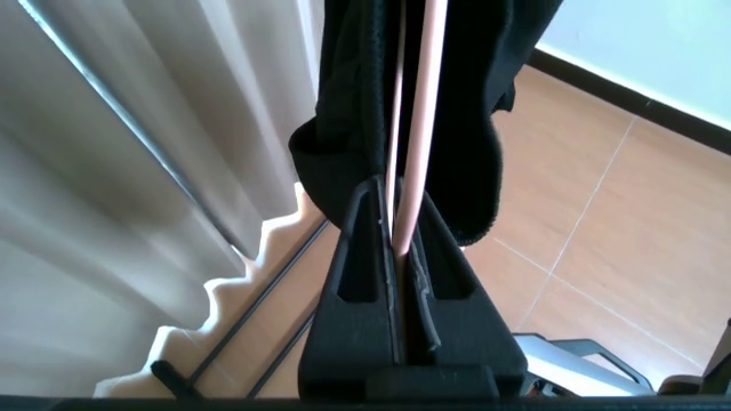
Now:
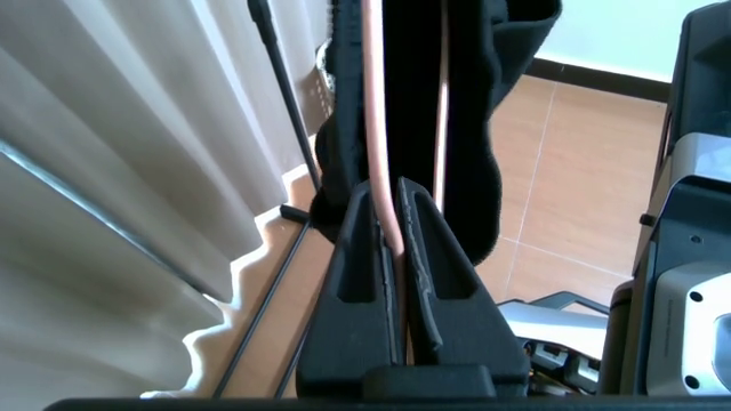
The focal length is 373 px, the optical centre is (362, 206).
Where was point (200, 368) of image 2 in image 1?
[216, 314]
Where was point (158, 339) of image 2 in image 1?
[181, 277]
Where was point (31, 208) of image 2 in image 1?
[100, 136]
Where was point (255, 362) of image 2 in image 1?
[265, 321]
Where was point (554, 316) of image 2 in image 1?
[574, 363]
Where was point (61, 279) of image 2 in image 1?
[111, 206]
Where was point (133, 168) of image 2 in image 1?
[196, 114]
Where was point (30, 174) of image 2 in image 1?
[106, 104]
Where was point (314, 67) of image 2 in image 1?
hidden
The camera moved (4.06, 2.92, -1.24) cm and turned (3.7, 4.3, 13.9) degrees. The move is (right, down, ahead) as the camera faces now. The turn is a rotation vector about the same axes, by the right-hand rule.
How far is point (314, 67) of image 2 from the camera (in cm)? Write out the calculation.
In image 1: hidden, so can't triangulate
Estimated depth ≈ 115.0 cm
